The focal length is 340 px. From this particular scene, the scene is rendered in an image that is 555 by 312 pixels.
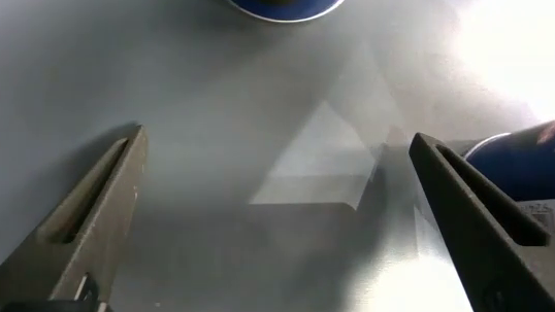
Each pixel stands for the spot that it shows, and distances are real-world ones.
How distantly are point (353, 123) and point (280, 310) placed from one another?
3.13 inches

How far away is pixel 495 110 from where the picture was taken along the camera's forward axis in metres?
0.148

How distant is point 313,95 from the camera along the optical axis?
0.144m

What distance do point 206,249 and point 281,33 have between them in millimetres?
96

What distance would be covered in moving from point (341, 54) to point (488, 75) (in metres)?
0.064

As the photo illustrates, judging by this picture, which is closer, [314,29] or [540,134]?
[540,134]

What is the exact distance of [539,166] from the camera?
104 millimetres

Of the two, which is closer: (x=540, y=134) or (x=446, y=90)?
(x=540, y=134)

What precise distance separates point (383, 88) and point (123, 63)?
111mm

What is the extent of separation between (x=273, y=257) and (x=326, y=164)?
0.140ft

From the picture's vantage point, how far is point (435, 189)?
11.4 cm

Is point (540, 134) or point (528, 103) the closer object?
point (540, 134)

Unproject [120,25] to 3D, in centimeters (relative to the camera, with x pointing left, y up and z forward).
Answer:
(6.8, 5.7, 14.2)

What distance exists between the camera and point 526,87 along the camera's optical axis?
0.494 feet

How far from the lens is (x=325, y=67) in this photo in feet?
0.480

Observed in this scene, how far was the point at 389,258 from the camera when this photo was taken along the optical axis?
0.134 metres

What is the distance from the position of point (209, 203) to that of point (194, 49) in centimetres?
6.6

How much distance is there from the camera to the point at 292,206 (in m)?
0.134

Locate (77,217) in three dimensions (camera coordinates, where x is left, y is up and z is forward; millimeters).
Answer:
(52, -16, 86)

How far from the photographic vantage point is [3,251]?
11.8cm

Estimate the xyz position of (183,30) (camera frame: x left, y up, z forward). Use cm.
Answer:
(4.1, 5.5, 14.4)
